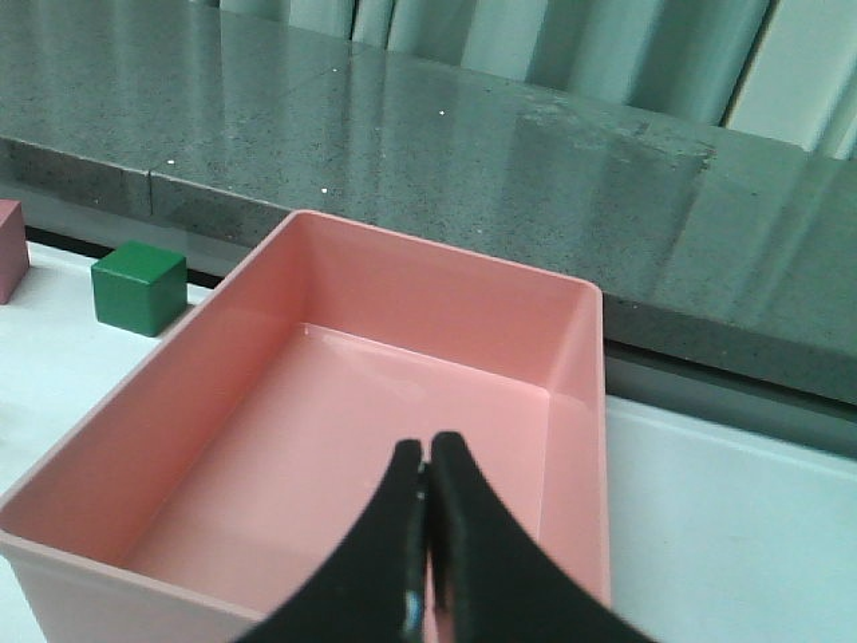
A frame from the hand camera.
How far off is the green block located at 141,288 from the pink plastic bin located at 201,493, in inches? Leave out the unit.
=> 6.9
